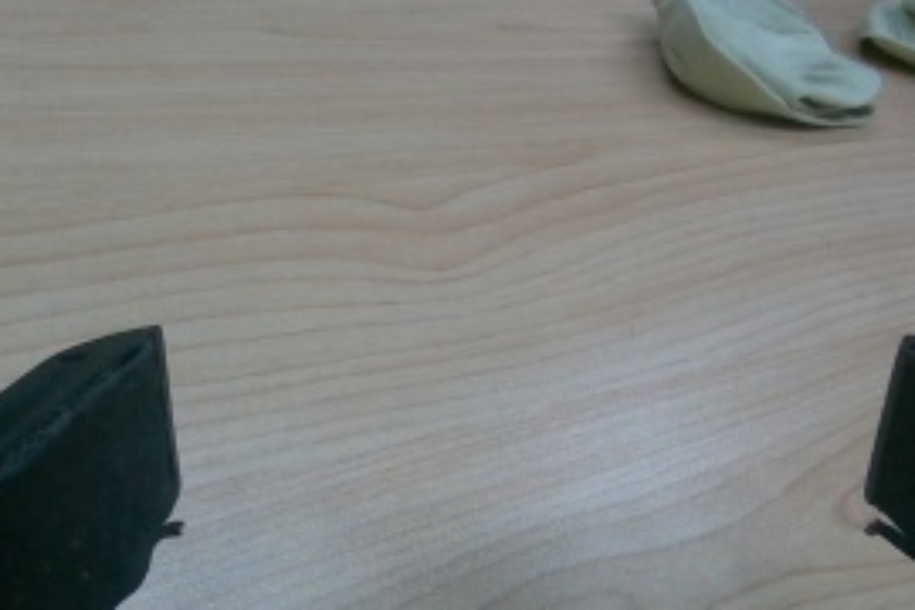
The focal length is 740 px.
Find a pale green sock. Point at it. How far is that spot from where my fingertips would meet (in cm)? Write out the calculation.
Where the fingertips would meet: at (517, 385), depth ≈ 11.4 cm
Pale green sock: at (750, 55), depth ≈ 27.3 cm
Forward = object depth − fingertip depth = 27.3 − 11.4 = 15.9 cm
Right of the fingertips ≈ 10.1 cm
Down from the fingertips ≈ -11.2 cm
Distance = √(forward² + right² + down²) = √(15.9² + 10.1² + (-11.2)²) = 21.9 cm
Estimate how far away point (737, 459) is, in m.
0.162
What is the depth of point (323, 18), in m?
0.282
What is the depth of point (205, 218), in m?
0.192
